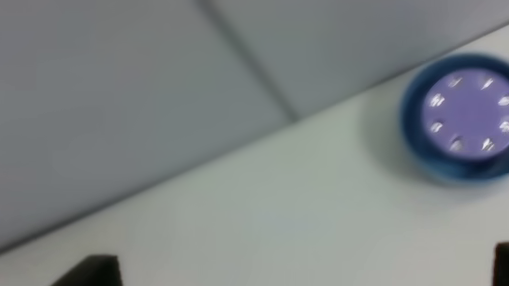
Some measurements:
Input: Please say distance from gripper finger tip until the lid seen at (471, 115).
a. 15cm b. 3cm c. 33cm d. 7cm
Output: c.
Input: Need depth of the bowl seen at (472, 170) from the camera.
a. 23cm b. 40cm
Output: b.
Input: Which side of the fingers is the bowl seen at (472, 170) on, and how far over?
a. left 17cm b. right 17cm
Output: b.
